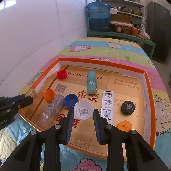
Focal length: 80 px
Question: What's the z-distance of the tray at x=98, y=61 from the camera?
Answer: 23.7 cm

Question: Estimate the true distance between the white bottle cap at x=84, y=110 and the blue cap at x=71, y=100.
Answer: 5.7 cm

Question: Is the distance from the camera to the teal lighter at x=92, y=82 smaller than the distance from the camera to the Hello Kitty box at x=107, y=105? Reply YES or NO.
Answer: NO

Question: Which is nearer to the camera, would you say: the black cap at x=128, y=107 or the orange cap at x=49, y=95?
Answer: The black cap

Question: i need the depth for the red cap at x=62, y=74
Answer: 23.4 cm

